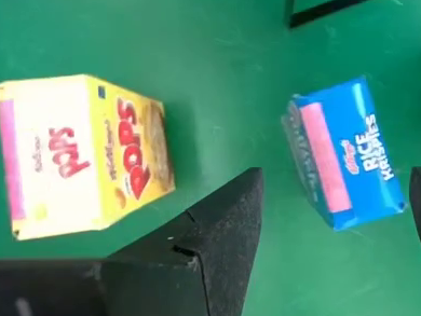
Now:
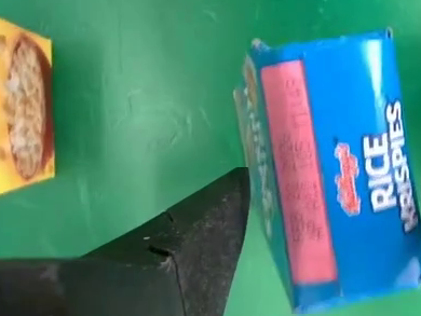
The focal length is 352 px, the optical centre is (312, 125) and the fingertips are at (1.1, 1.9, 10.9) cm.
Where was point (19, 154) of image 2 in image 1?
[160, 175]
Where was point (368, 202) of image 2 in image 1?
[362, 166]
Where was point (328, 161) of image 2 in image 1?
[338, 149]
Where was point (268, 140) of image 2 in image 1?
[308, 145]
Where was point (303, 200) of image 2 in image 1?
[329, 168]
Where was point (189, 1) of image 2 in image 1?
[242, 61]
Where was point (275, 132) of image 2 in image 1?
[311, 139]
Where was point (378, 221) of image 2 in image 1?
[369, 176]
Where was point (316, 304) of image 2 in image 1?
[344, 223]
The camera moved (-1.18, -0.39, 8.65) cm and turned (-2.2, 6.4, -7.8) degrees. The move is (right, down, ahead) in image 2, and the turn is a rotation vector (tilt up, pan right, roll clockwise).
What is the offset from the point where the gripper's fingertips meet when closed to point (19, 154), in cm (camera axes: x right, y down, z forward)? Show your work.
In image 1: (160, 175)
Lens distortion: small
Corrected for the turn = (160, 175) rotated by (2.2, -6.4, 7.8) degrees = (107, 139)
Shift in x = 107 − 19 = 88 px
Pixels from centre = 107 − 312 = -205 px
Depth = (focal length × move right − pixels from centre × move ahead) / shift = (352 × (-1.18) − (-205) × 8.65) / 88 = (-415.36 − (-1773.25)) / 88 = 1357.89 / 88 = 15.4 cm
Right of the camera ≈ -13.0 cm
Down from the camera ≈ 1.3 cm
Offset = (right, down, depth) − fingertips = (-13.0, 1.3, 15.4) − (1.1, 1.9, 10.9) = (-14.1, -0.6, 4.5) cm
Between the fingers? no
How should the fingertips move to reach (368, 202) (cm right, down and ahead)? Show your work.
In image 1: (362, 166)
Lens distortion: small
Corrected for the turn = (362, 166) rotated by (2.2, -6.4, 7.8) degrees = (317, 156)
Shift in x = 317 − 368 = -51 px
Pixels from centre = 317 − 312 = 5 px
Depth = (focal length × move right − pixels from centre × move ahead) / shift = (352 × (-1.18) − 5 × 8.65) / (-51) = (-415.36 − 43.25) / (-51) = -458.61 / (-51) = 9.0 cm
Right of the camera = (x − centre x) × depth / focal length = (368 − 312) × 9.0 / 352 = 1.4 cm
Down from the camera = (y − centre y) × depth / focal length = (202 − 125) × 9.0 / 352 = 2.0 cm
Offset = (right, down, depth) − fingertips = (1.4, 2.0, 9.0) − (1.1, 1.9, 10.9) = (0.3, 0.1, -1.9) cm
Between the fingers? yes
